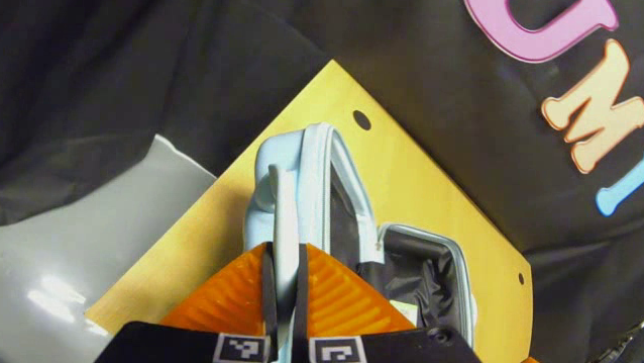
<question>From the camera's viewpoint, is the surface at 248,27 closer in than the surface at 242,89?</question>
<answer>Yep.</answer>
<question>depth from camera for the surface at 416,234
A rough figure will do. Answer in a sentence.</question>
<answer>Its depth is about 49 centimeters.</answer>
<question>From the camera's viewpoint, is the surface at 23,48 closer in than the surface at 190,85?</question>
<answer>Yep.</answer>
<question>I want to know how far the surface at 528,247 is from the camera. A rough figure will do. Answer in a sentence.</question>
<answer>It's 97 centimeters away.</answer>
